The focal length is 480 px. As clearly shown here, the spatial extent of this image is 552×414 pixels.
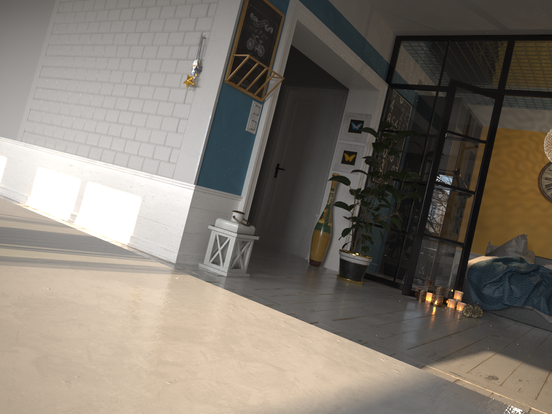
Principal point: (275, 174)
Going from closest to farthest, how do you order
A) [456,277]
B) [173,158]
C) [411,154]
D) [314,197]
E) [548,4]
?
[173,158]
[548,4]
[456,277]
[411,154]
[314,197]

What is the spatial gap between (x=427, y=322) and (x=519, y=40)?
3309 mm

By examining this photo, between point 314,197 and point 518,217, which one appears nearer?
point 314,197

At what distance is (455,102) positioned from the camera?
5020 millimetres

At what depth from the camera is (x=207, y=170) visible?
12.0 feet

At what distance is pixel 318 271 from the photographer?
5175 millimetres

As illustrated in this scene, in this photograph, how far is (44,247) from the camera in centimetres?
46

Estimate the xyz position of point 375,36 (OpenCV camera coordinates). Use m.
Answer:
(1.16, -1.60, 5.52)

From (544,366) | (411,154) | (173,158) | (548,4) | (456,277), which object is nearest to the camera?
(544,366)

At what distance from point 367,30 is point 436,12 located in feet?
2.42

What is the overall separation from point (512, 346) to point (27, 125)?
496cm

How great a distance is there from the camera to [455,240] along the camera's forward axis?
500cm

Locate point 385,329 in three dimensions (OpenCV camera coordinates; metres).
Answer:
(0.69, 0.98, 3.00)

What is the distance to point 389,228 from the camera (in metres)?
4.91

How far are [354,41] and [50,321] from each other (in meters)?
5.20

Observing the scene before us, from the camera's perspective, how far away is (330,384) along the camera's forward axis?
0.90 feet

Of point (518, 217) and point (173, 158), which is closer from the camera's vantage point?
point (173, 158)

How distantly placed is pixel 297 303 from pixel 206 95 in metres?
1.68

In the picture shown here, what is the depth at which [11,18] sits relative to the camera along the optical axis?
19.0 feet

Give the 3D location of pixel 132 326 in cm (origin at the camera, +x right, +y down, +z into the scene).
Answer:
(-9, 9, 29)

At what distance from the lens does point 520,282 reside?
16.7ft

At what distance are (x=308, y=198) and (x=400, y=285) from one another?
1745 millimetres

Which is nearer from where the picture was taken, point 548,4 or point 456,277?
point 548,4
